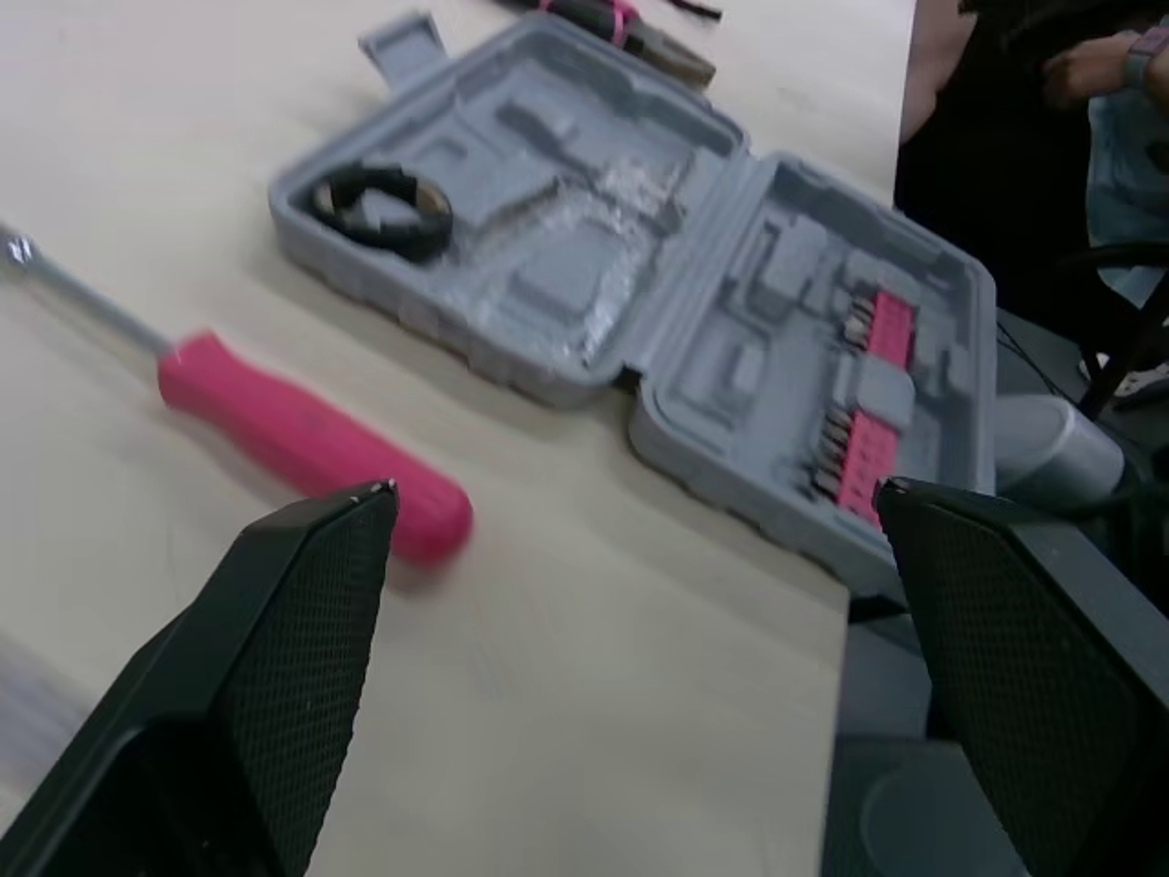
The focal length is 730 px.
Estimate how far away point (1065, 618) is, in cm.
6.3
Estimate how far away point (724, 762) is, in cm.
17.6
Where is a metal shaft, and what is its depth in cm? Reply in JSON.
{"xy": [83, 293], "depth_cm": 19.5}
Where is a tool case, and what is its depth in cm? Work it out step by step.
Location: (806, 338)
Endpoints: (379, 112), (993, 469)
Size in the image = √((993 − 379)² + (469 − 112)²) = 710 px
Real size ≈ 24.6 cm
Depth = focal length × real size ÷ size in the image = 730 × 24.6 ÷ 710 = 25.3 cm
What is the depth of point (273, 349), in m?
0.206
